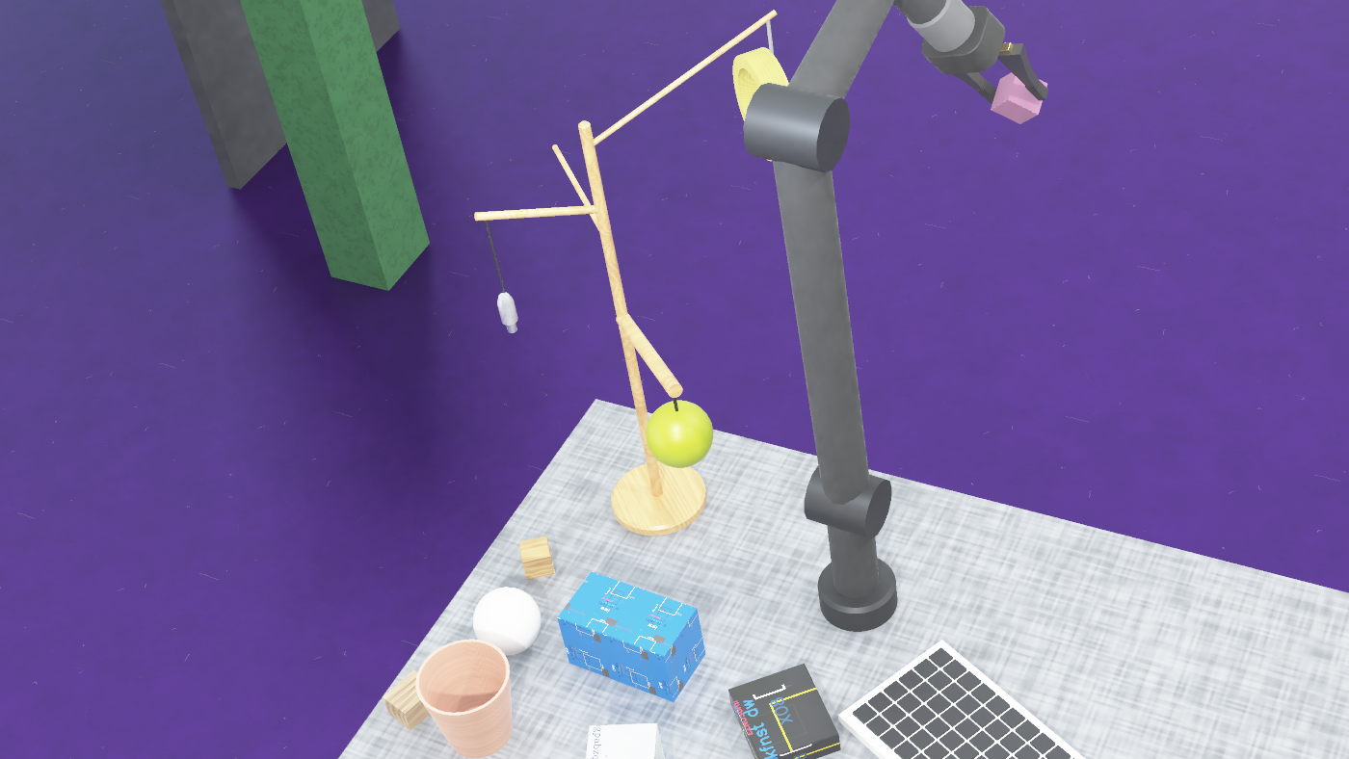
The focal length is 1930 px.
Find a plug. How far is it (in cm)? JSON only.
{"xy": [508, 311], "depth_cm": 177.9}
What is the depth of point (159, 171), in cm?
391.4
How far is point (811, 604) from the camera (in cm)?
189.8
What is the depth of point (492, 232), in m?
3.619
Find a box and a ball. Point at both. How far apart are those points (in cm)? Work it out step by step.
Box: at (784, 717), depth ≈ 177.1 cm
Ball: at (507, 619), depth ≈ 185.7 cm
Difference in the image plane ≈ 27.4 cm
Depth difference = 185.7 − 177.1 = 8.6 cm
Distance = √(difference in the image plane² + depth difference²) = √(27.4² + 8.6²) = 28.7 cm
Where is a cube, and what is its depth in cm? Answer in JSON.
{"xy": [537, 558], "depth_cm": 195.2}
